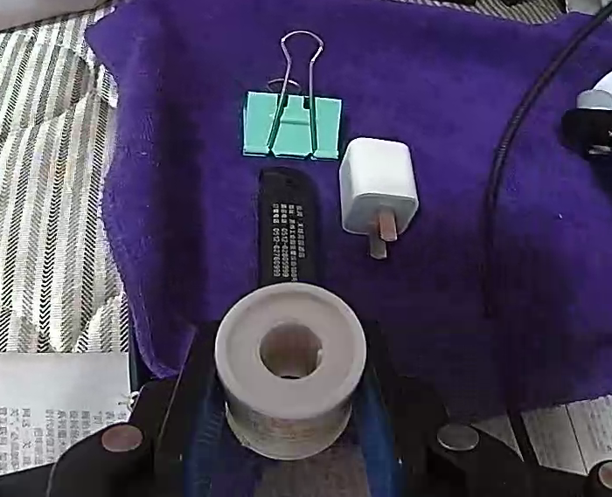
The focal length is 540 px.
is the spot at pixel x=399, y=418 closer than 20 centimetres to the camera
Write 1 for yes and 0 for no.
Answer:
1
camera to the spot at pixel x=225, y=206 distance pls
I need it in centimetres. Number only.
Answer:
21.0
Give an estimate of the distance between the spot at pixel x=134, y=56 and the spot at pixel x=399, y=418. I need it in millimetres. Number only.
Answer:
185
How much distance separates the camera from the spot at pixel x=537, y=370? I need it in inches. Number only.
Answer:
7.7
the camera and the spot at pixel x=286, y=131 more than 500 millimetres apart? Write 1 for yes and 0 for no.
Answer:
0
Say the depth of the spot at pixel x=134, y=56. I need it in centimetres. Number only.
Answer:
20.7
